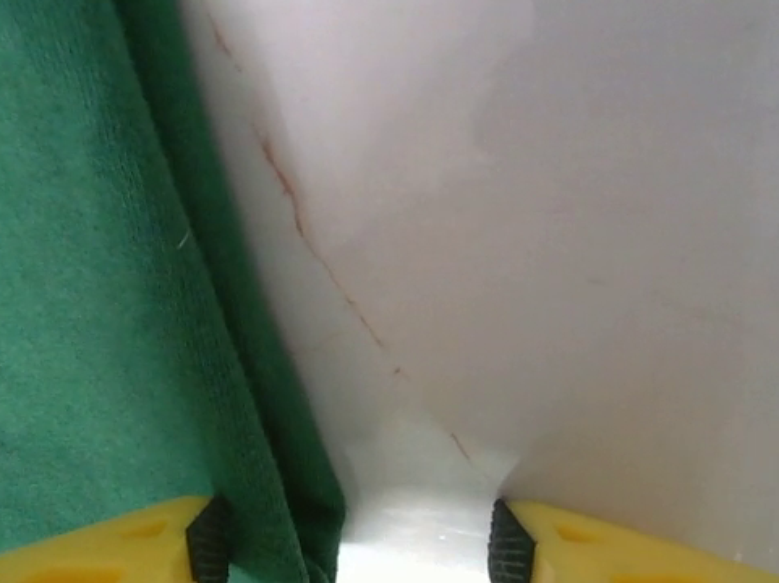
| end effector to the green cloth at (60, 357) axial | 0.02m |
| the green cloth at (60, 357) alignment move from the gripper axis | left by 0.05m, up by 0.02m |
